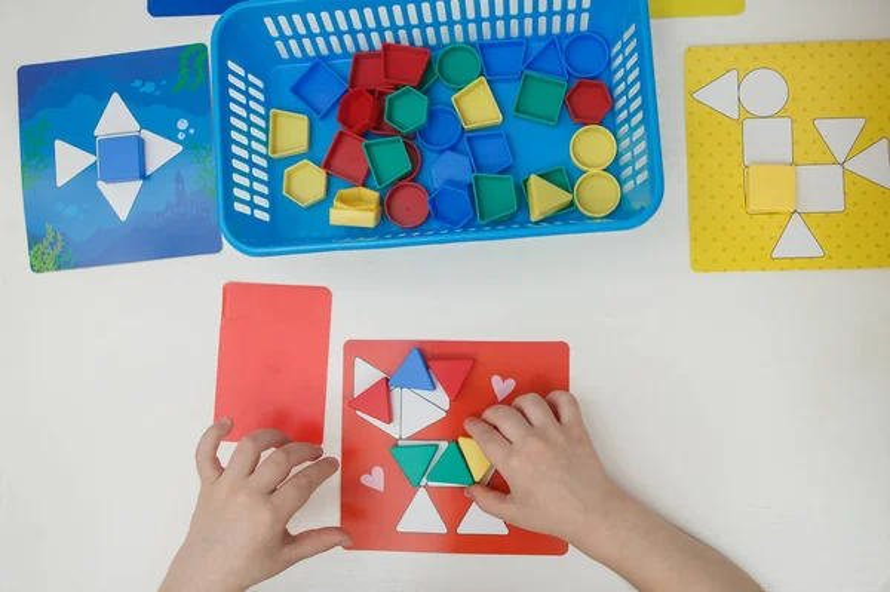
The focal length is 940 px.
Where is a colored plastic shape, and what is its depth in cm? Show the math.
Location: (319, 88)
Edges: (312, 63), (325, 114)
Size in the image = sqrt((325 - 312)**2 + (114 - 63)**2) = 53 px
Physical size ~ 3.8 cm
Distance = focal length * physical size / size in the image = 940 * 3.8 / 53 = 67.4 cm
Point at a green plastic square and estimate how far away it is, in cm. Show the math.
Location: (540, 98)
Edges: (513, 110), (567, 86)
Size in the image = sqrt((567 - 513)**2 + (110 - 86)**2) = 59 px
Physical size ~ 4.1 cm
Distance = focal length * physical size / size in the image = 940 * 4.1 / 59 = 65.3 cm
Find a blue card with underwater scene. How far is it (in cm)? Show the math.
Location: (119, 158)
Edges: (95, 264), (140, 54)
Size in the image = sqrt((140 - 95)**2 + (264 - 54)**2) = 215 px
Physical size ~ 15.5 cm
Distance = focal length * physical size / size in the image = 940 * 15.5 / 215 = 67.8 cm
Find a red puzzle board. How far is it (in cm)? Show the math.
Location: (472, 401)
Edges: (368, 549), (505, 344)
Size in the image = sqrt((505 - 368)**2 + (549 - 344)**2) = 247 px
Physical size ~ 16.9 cm
Distance = focal length * physical size / size in the image = 940 * 16.9 / 247 = 64.3 cm
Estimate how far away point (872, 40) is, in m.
0.646
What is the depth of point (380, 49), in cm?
66.1
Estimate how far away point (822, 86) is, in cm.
64.7
